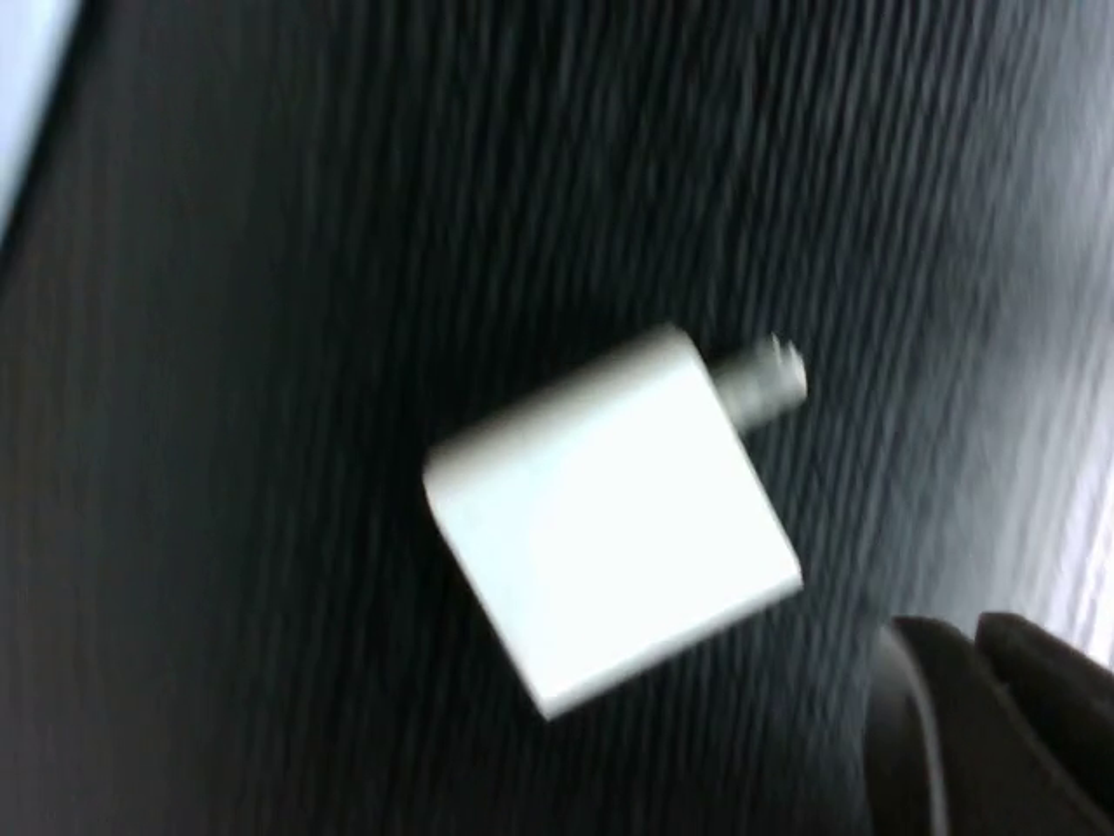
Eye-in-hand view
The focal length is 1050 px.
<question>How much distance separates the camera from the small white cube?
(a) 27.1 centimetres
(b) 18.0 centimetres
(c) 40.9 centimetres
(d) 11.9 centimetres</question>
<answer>b</answer>
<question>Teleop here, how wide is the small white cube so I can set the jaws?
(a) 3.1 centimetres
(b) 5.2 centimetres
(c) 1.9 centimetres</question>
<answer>b</answer>
